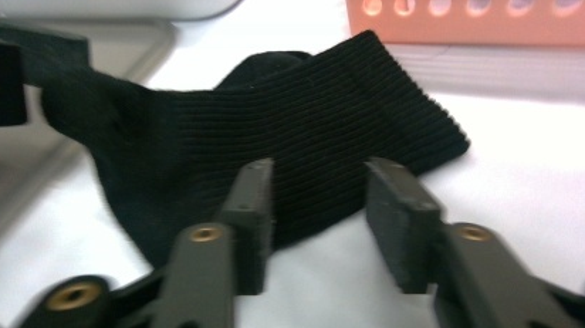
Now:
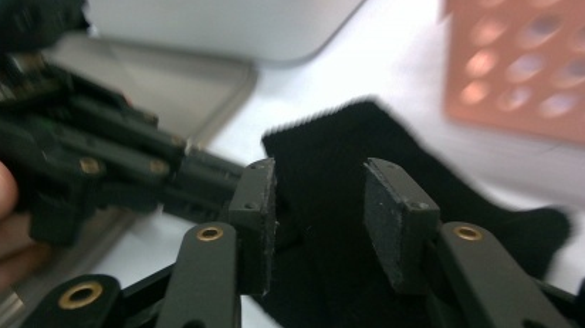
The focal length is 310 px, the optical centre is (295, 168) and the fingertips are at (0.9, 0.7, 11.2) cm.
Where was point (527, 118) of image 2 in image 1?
[421, 21]
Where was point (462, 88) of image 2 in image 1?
out of view
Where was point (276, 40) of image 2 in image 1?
[193, 1]
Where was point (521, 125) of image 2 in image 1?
[417, 31]
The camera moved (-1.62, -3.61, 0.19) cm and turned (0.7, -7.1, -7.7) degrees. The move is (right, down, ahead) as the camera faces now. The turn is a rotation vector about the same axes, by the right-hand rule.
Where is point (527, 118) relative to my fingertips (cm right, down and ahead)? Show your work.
Same point in image 1: (421, 21)
Lens distortion: small
Corrected for the turn = (421, 21) rotated by (-0.7, 7.1, 7.7) degrees = (487, 38)
Disparity in y = 38 - 118 = -80 px
Pixels from centre = 38 - 168 = -130 px
Depth = (focal length * move down - pixels from centre * move ahead) / disparity = (310 * (-3.61) - (-130) * 0.19) / (-80) = (-1119.1 - (-24.7)) / (-80) = -1094.4 / (-80) = 13.7 cm
Right of the camera = (x - centre x) * depth / focal length = (527 - 295) * 13.7 / 310 = 10.3 cm
Down from the camera = (y - centre y) * depth / focal length = (118 - 168) * 13.7 / 310 = -2.2 cm
Offset = (right, down, depth) - fingertips = (10.3, -2.2, 13.7) - (0.9, 0.7, 11.2) = (9.4, -2.9, 2.5) cm
Between the fingers? no
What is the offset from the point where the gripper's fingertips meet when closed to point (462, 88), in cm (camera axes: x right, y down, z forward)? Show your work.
Same point in image 1: out of view, so can't triangulate
Depth by eye: about 13.9 cm
Right of the camera = (x - centre x) * depth / focal length = (462 - 295) * 13.9 / 310 = 7.5 cm
Down from the camera = (y - centre y) * depth / focal length = (88 - 168) * 13.9 / 310 = -3.6 cm
Offset = (right, down, depth) - fingertips = (7.5, -3.6, 13.9) - (0.9, 0.7, 11.2) = (6.6, -4.3, 2.7) cm
Between the fingers? no
